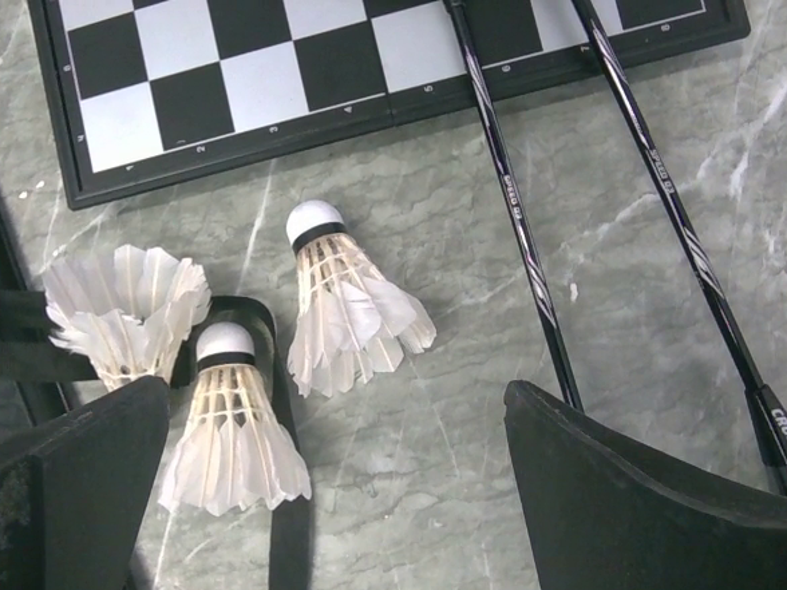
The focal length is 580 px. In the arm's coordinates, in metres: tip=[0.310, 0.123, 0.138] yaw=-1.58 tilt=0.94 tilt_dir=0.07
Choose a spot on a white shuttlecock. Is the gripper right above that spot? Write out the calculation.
White shuttlecock: at (358, 315)
Where the gripper would land: (376, 374)
Gap right in the image ≈ -0.002 m
Gap up in the image ≈ 0.025 m
Image right, in the arm's axes = (cos(yaw), sin(yaw)) = (cos(-1.58), sin(-1.58)) = (-0.009, -1.000)
Image up, in the arm's axes = (-sin(yaw), cos(yaw)) = (1.000, -0.009)
Move = gap right × image right + gap up × image up = -0.002 × (-0.009, -1.000) + 0.025 × (1.000, -0.009) = (0.025, 0.002) m
New position = tip + move = (0.310, 0.123) + (0.025, 0.002) = (0.335, 0.125) m
Length of the move = √(0.025² + 0.002²) = 0.025 m
Lined up (within 0.02 m)? 0.025 ≥ 0.02, so no
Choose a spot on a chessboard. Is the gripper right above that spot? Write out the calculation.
Chessboard: at (200, 87)
Where the gripper would land: (376, 374)
Gap right in the image ≈ -0.079 m
Gap up in the image ≈ 0.134 m
Image right, in the arm's axes = (cos(yaw), sin(yaw)) = (cos(-1.58), sin(-1.58)) = (-0.009, -1.000)
Image up, in the arm's axes = (-sin(yaw), cos(yaw)) = (1.000, -0.009)
Move = gap right × image right + gap up × image up = -0.079 × (-0.009, -1.000) + 0.134 × (1.000, -0.009) = (0.135, 0.078) m
New position = tip + move = (0.310, 0.123) + (0.135, 0.078) = (0.445, 0.201) m
Length of the move = √(0.135² + 0.078²) = 0.156 m
Lined up (within 0.02 m)? 0.156 ≥ 0.02, so no
